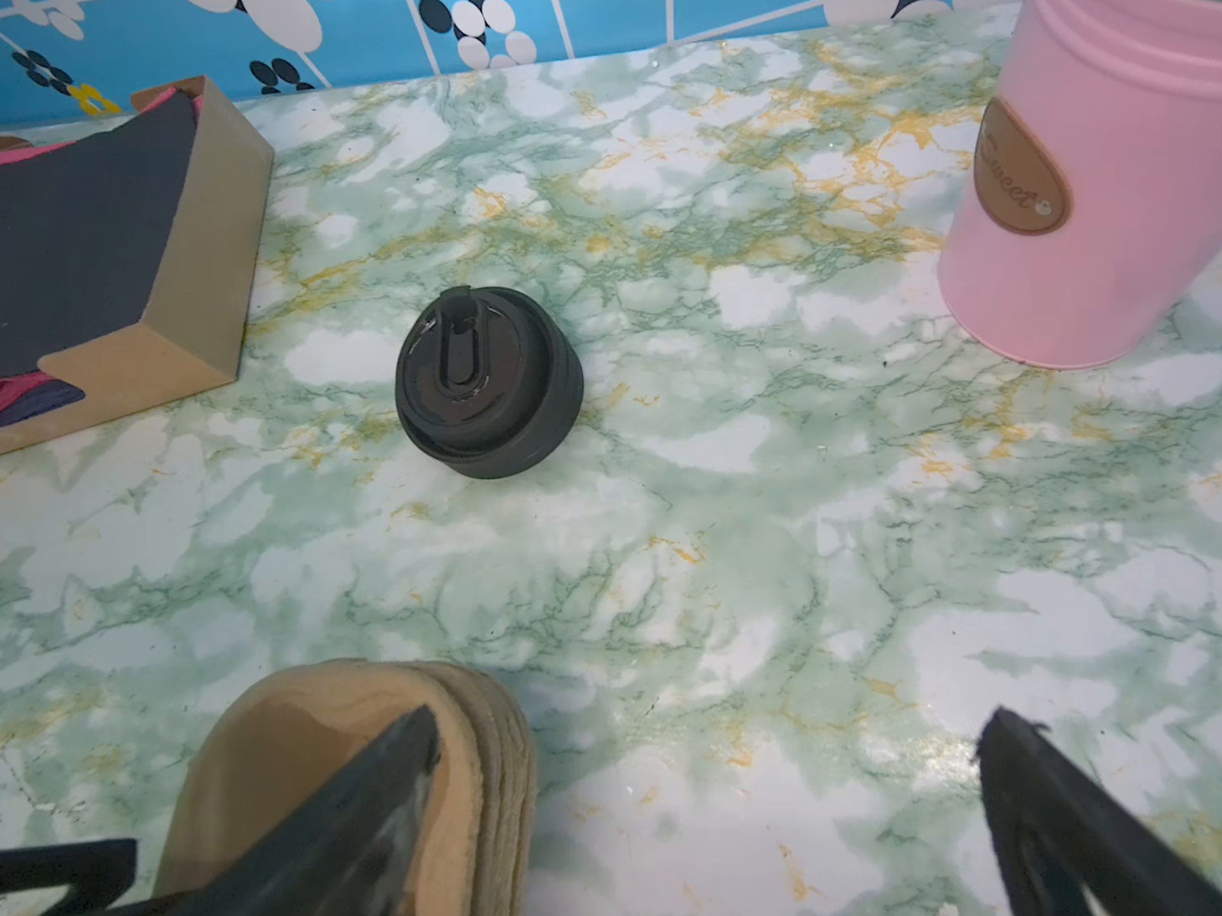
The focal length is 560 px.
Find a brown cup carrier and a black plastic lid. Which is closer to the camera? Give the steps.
Brown cup carrier: pixel (309, 717), depth ≈ 18.7 cm
Black plastic lid: pixel (487, 367), depth ≈ 26.9 cm
Comparison: 18.7 < 26.9
Answer: brown cup carrier
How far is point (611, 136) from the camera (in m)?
0.39
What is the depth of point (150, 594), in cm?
28.4
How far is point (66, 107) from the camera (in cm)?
51.9
